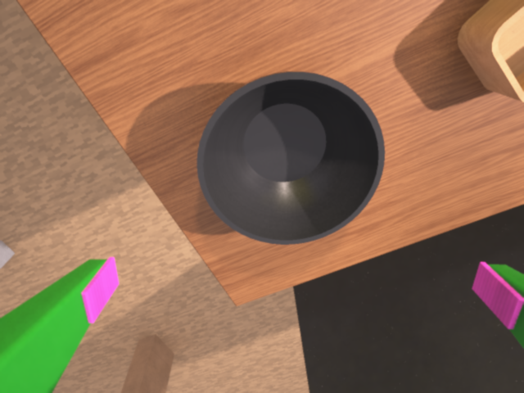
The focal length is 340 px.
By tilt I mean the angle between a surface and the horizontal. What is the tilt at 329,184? about 53 deg
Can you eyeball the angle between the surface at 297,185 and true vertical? about 45 deg
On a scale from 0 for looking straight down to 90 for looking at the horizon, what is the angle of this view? about 30 deg
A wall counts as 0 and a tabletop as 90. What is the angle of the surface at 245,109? about 39 deg
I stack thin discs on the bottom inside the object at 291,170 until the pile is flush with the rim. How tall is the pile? about 5.5 cm
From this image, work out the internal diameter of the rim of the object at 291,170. about 14.0 cm
